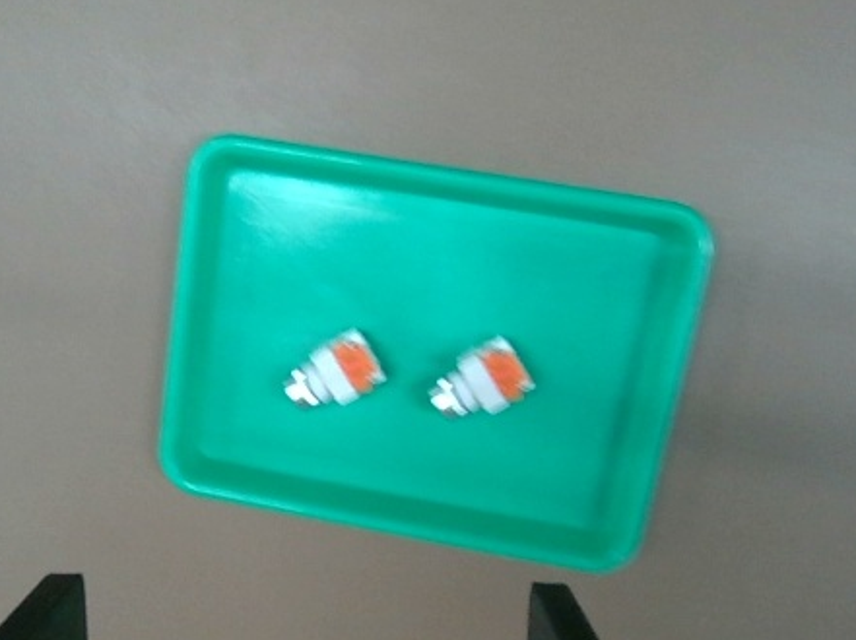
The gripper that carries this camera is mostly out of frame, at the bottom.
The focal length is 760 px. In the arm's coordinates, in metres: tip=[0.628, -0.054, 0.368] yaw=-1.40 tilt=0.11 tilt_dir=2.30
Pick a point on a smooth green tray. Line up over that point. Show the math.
Smooth green tray: at (307, 245)
Where the gripper would land: (391, 352)
Gap right in the image ≈ -0.057 m
Gap up in the image ≈ 0.076 m
Image right, in the arm's axes = (cos(yaw), sin(yaw)) = (cos(-1.40), sin(-1.40)) = (0.170, -0.985)
Image up, in the arm's axes = (-sin(yaw), cos(yaw)) = (0.985, 0.170)
Move = gap right × image right + gap up × image up = -0.057 × (0.170, -0.985) + 0.076 × (0.985, 0.170) = (0.065, 0.069) m
Goal = tip + move = (0.628, -0.054) + (0.065, 0.069) = (0.693, 0.015) m
Length of the move = √(0.065² + 0.069²) = 0.095 m
Already lined up (within 0.02 m)? 0.095 ≥ 0.02, so no
